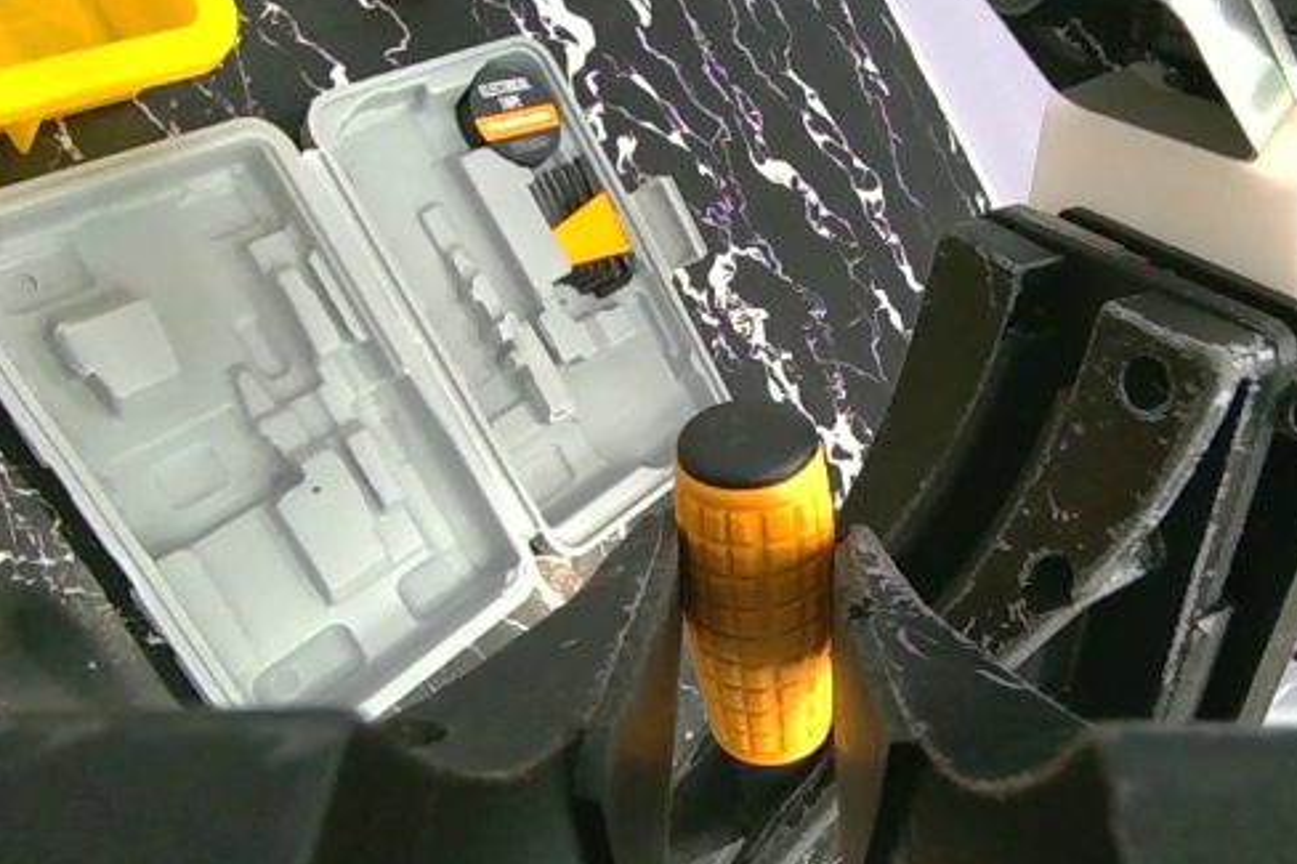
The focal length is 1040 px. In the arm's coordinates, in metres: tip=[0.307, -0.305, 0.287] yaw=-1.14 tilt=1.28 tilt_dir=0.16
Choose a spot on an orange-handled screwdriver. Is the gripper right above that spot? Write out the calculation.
Orange-handled screwdriver: at (758, 525)
Going straight down, the gripper lands at: (217, 650)
Error right in the picture ≈ -0.013 m (measured in the arm's xy plane; from this camera angle, the point appears right of the landing spot)
Error up in the picture ≈ 0.000 m
Picture right, in the arm's axes = (cos(yaw), sin(yaw)) = (cos(-1.14), sin(-1.14)) = (0.418, -0.909)
Picture up, in the arm's axes = (-sin(yaw), cos(yaw)) = (0.909, 0.418)
Move = error right × picture right + error up × picture up = -0.013 × (0.418, -0.909) + 0.000 × (0.909, 0.418) = (-0.005, 0.012) m
Target = tip + move = (0.307, -0.305) + (-0.005, 0.012) = (0.302, -0.293) m
Length of the move = √((-0.005)² + 0.012²) = 0.013 m
Lined up (within 0.02 m)? 0.013 < 0.02, so yes
